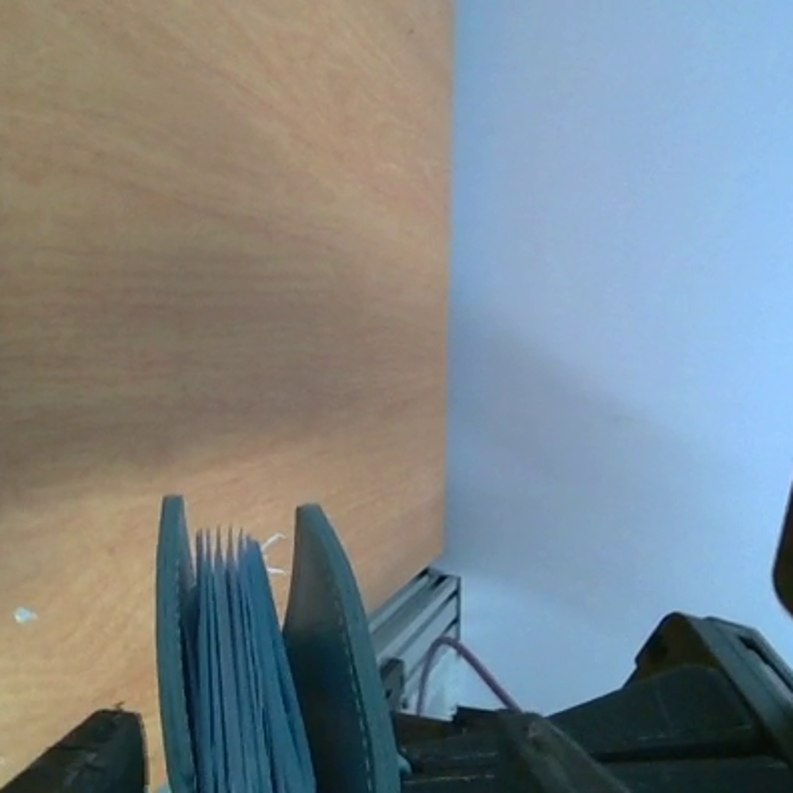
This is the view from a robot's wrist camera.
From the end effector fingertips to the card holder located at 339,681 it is 17 millimetres.
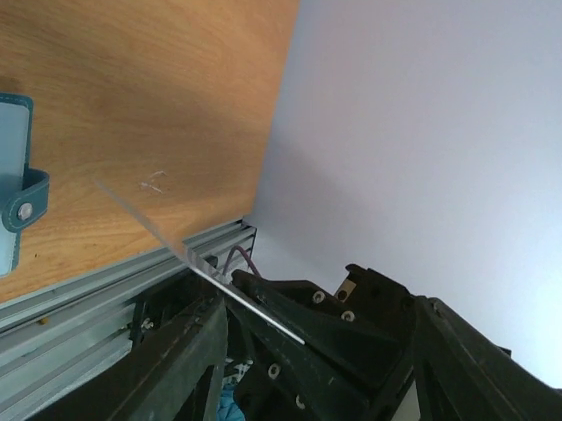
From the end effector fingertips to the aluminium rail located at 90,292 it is 337 millimetres.
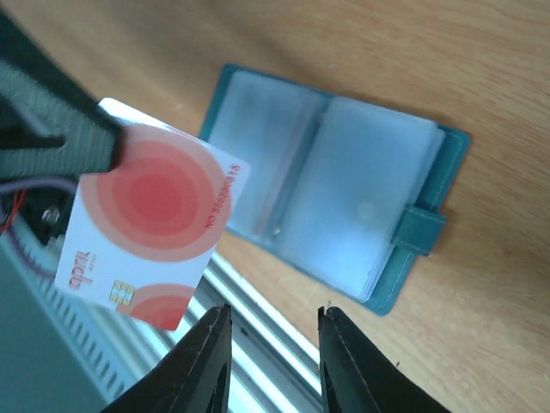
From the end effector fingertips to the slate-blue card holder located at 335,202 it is 98 millimetres.
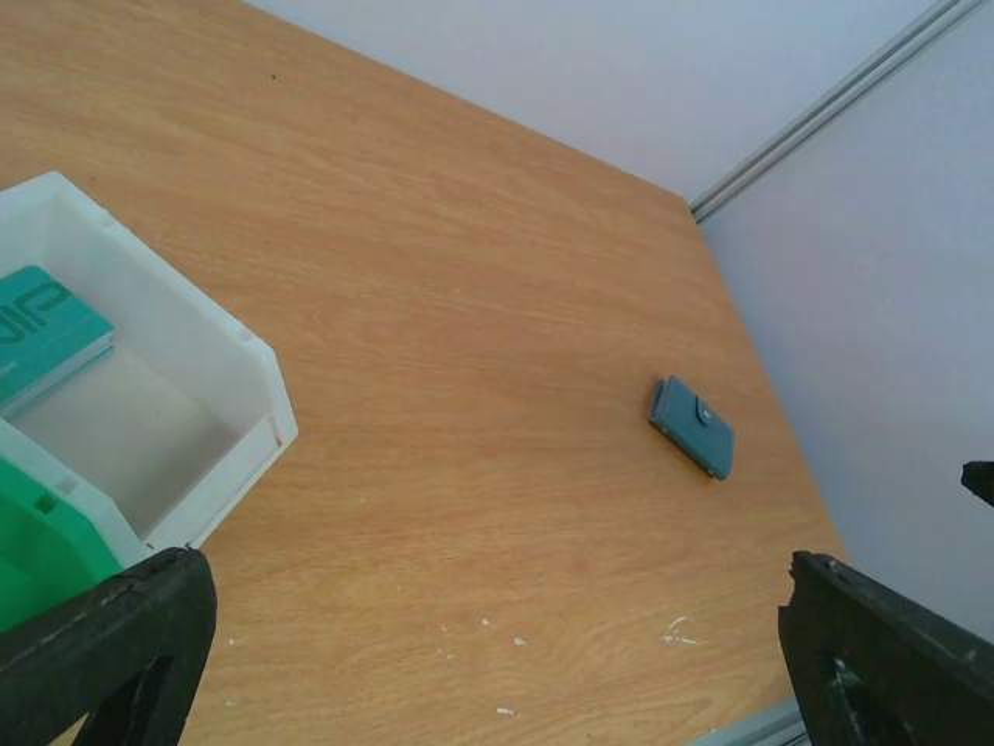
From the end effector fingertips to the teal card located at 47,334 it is 323 millimetres.
